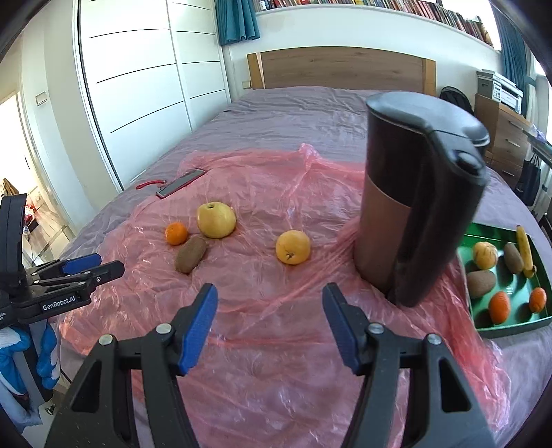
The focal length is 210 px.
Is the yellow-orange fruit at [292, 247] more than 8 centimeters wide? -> No
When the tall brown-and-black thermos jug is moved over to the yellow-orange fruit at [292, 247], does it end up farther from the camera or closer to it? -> farther
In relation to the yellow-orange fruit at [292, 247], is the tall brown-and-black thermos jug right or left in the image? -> right
